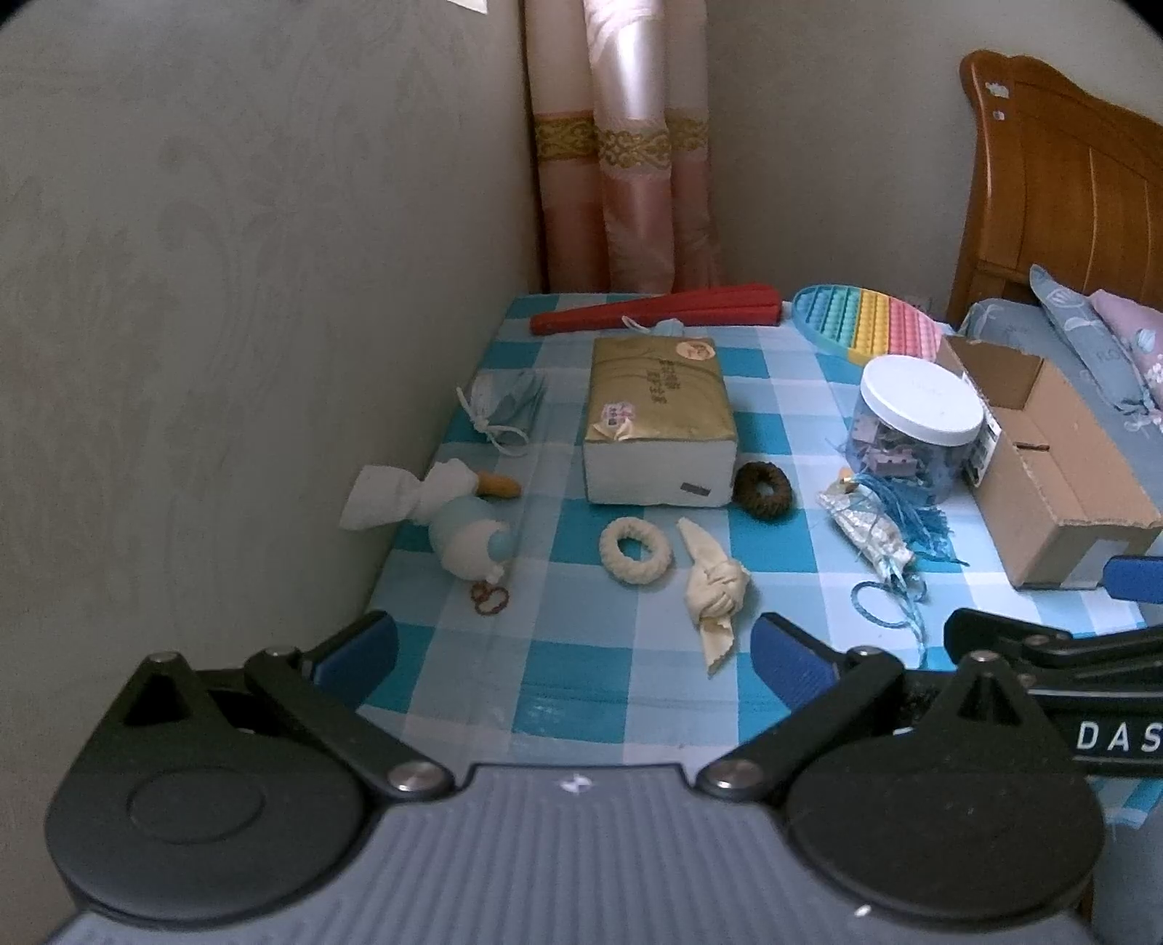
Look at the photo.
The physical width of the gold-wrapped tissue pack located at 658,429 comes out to 9.0 centimeters.
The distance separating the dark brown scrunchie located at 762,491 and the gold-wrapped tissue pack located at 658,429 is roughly 9.4 centimeters.
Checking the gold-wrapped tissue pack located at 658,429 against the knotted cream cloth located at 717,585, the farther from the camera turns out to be the gold-wrapped tissue pack.
